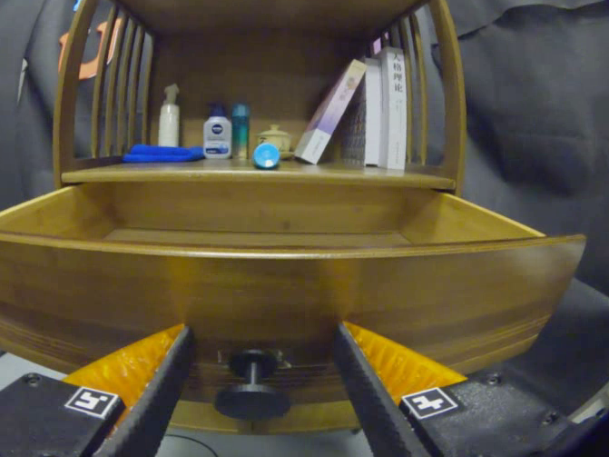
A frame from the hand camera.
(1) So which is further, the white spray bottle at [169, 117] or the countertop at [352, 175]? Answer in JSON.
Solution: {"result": "white spray bottle"}
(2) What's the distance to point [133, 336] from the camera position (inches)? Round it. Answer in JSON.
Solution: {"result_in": 5}
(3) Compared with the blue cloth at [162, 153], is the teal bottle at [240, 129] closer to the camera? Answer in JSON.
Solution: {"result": false}
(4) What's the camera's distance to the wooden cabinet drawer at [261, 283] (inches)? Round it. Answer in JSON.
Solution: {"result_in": 5}
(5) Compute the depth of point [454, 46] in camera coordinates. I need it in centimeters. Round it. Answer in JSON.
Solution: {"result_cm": 30}
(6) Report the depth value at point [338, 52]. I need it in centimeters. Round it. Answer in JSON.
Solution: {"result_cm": 59}
